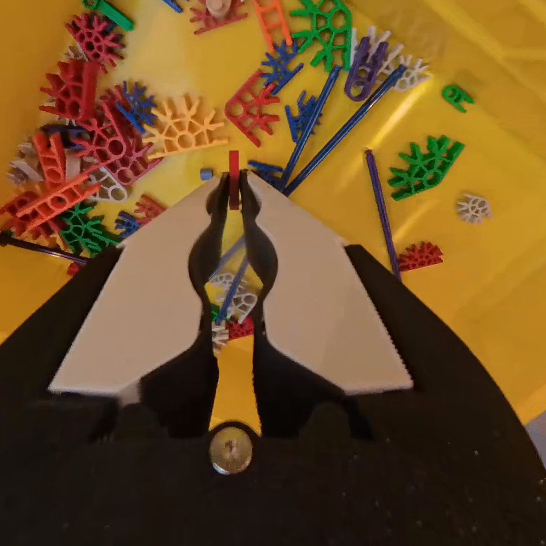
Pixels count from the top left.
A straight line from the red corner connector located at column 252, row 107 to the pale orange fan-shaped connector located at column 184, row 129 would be 31 millimeters long.
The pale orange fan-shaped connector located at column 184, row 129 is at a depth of 154 millimeters.
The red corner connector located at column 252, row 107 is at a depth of 153 millimeters.
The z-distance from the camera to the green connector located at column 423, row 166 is 171 millimeters.
